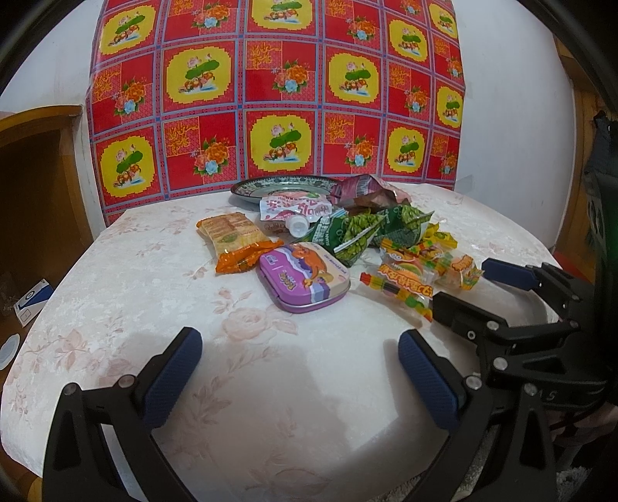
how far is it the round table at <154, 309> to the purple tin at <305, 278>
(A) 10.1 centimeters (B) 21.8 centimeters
(A)
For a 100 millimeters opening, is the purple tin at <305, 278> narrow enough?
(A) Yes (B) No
(A)
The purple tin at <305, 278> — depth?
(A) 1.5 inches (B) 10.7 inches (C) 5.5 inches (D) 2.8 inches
(C)
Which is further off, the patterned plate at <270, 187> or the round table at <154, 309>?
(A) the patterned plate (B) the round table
(A)
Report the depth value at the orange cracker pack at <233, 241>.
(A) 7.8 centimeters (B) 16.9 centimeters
(B)
